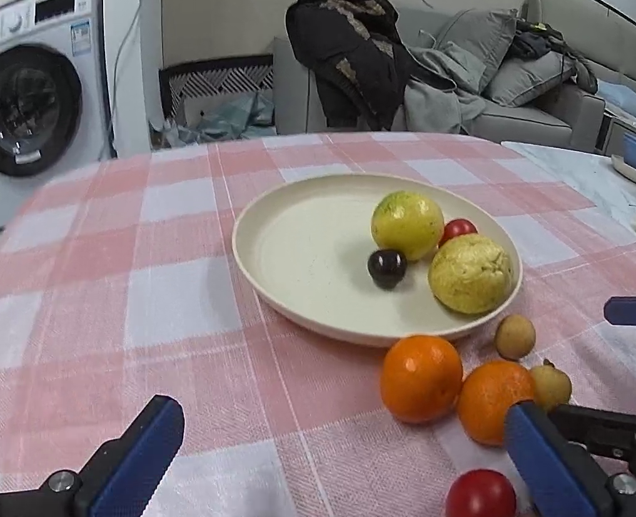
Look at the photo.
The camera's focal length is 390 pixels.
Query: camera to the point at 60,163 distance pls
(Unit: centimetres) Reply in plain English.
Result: Depth: 134.1 centimeters.
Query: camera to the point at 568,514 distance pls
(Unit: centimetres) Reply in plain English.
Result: Depth: 5.8 centimeters.
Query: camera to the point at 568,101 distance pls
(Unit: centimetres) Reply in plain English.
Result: Depth: 161.9 centimeters.
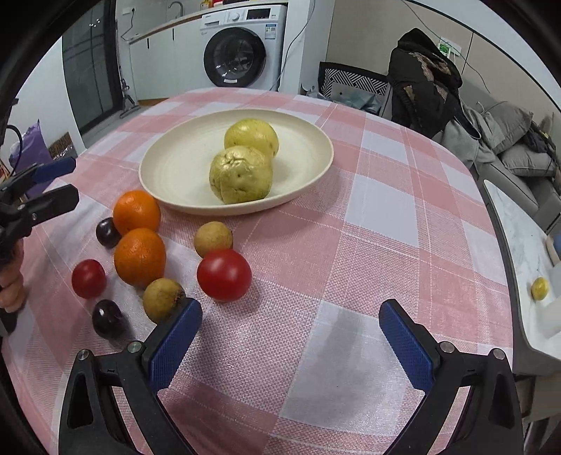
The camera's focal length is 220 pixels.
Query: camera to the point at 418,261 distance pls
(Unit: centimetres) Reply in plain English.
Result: Depth: 15.2 centimeters.
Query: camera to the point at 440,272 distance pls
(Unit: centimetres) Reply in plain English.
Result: Depth: 14.7 centimeters.
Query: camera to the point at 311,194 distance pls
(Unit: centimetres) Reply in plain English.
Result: Depth: 18.5 centimeters.
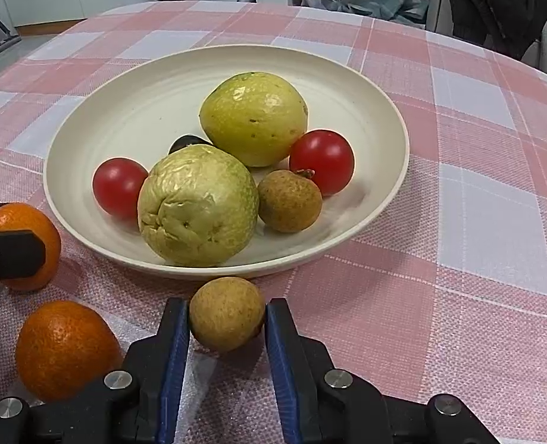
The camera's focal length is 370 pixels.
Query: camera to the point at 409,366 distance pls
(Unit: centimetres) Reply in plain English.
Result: Depth: 12.4 centimeters.
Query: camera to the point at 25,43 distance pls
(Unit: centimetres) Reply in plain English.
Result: Depth: 164.4 centimeters.
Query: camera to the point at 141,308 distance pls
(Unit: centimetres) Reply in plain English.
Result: Depth: 13.9 centimeters.
